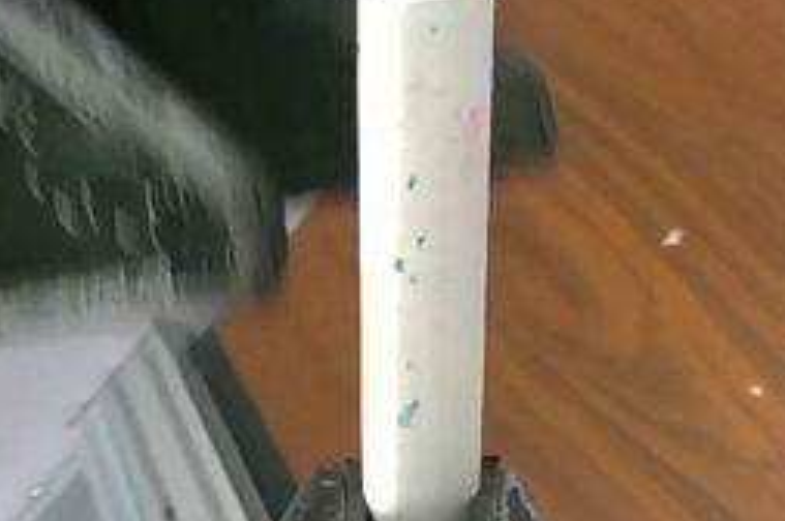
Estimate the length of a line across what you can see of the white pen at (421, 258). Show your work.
Actual size ≈ 1.2 cm
Edges: (361, 258), (485, 258)
Apparent size = 485 − 361 = 124 px
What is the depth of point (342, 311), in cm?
65.7
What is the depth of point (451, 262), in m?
0.114
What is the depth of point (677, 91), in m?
0.560
